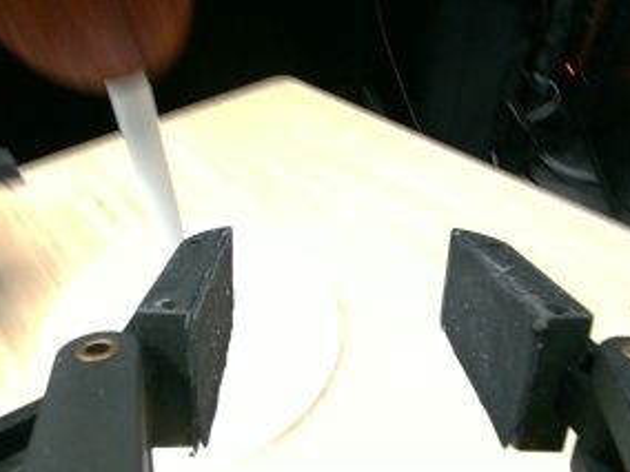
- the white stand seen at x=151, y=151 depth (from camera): 24.5 centimetres
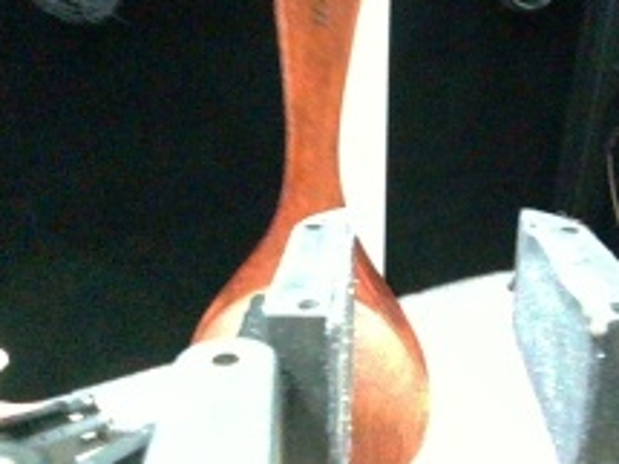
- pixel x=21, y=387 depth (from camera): 110.7 centimetres
